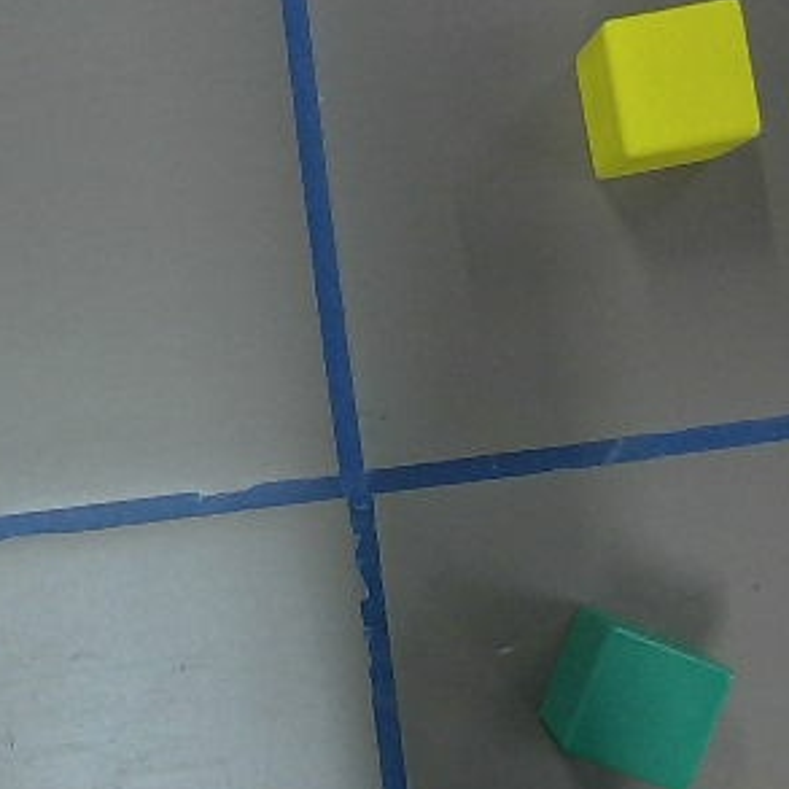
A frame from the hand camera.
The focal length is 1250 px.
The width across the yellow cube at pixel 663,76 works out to 6.3 centimeters.
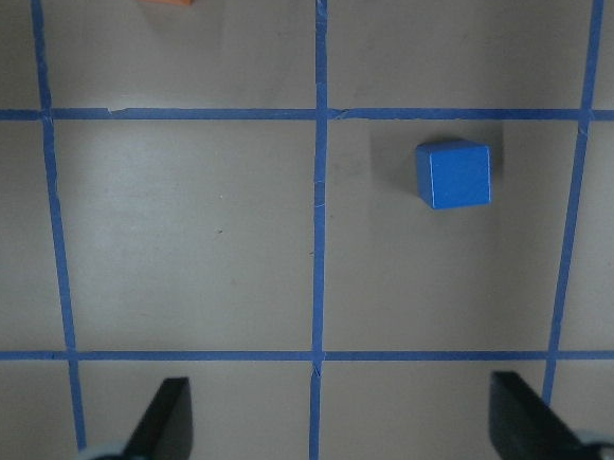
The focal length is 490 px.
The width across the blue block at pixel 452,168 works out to 6.2 centimeters.
